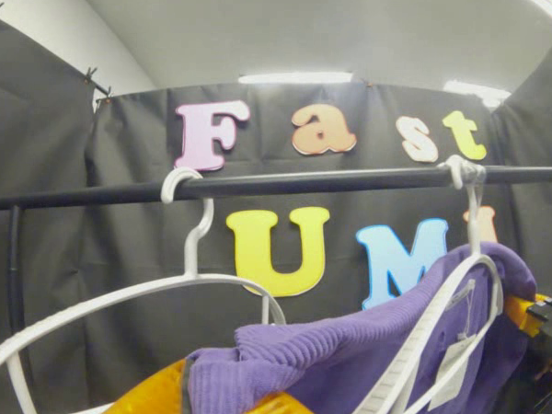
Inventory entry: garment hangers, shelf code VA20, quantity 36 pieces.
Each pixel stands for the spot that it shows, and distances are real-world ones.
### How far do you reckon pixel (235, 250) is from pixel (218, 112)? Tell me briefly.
57.9 centimeters

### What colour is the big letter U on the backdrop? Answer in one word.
Yellow

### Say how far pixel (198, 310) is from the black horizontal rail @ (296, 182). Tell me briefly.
About 74.2 centimeters apart.

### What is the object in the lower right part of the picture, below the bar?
It is a purple ribbed garment on a hanger.

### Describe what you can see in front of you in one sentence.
A purple garment and white hangers hang from a black rail, with colourful cut-out letters on a dark backdrop behind them.

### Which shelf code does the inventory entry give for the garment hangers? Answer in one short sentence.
The shelf code is VA20.

